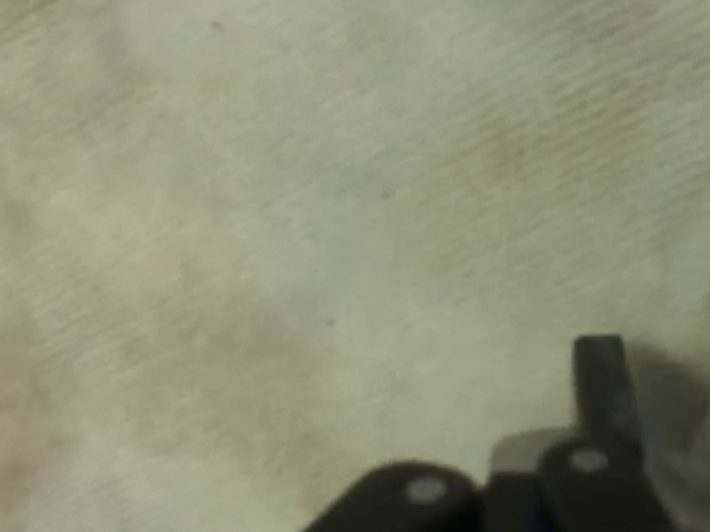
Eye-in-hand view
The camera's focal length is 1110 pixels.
- lens-to-towel at pixel (336, 111) distance: 18.5cm
- larger camera distance point (407, 531) or point (75, 432): Point (75, 432)
- further back: point (378, 217) or point (172, 470): Point (172, 470)
- the towel at pixel (336, 111)–point (407, 531) distance: 8.9cm
- point (20, 211) → point (372, 267) length: 7.0cm
- point (20, 211) z-depth: 21.7cm
- point (372, 267) depth (from camera): 19.2cm
